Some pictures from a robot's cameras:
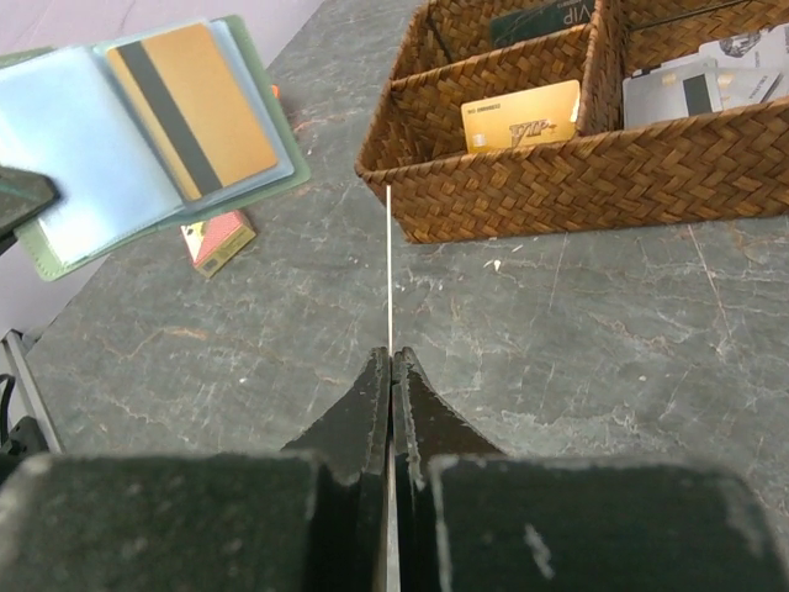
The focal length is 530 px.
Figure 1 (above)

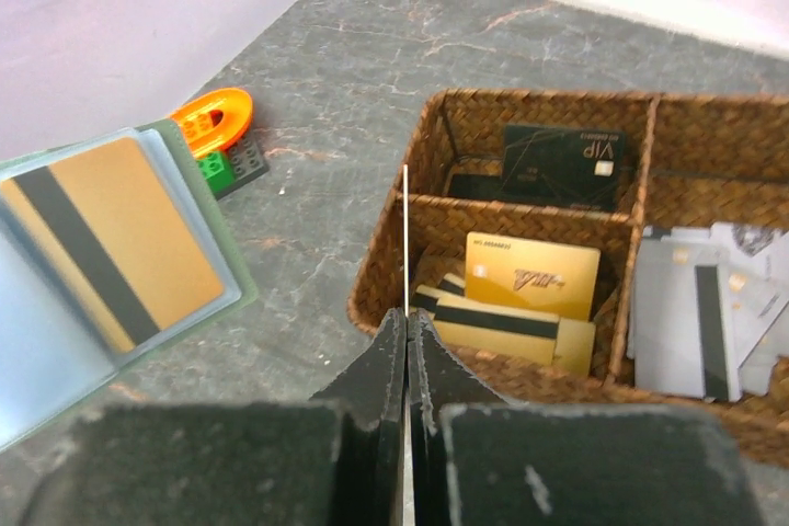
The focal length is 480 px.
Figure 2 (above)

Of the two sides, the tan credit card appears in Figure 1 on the left.
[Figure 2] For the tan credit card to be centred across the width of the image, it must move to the left.
